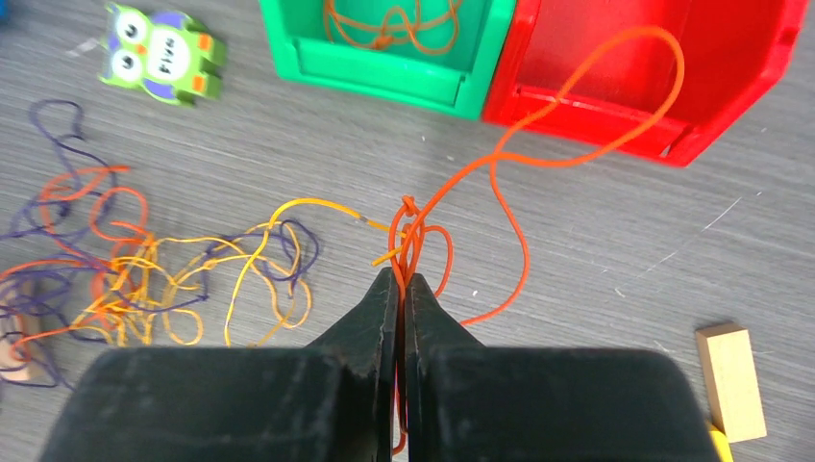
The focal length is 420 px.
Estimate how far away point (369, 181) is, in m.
0.276
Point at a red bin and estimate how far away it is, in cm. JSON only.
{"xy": [729, 58], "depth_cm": 20.3}
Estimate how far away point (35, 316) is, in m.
0.302
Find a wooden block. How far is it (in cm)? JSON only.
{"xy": [729, 380], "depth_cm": 26.6}
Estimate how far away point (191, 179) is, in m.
0.284
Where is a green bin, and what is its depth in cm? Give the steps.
Position in the image: (385, 67)
Opposite edges: (274, 60), (497, 60)
Span in the image = 497 - 274 = 223 px
Actual span ≈ 12.3 cm
Distance = focal length × actual span / span in the image = 420 × 12.3 / 223 = 23.2 cm
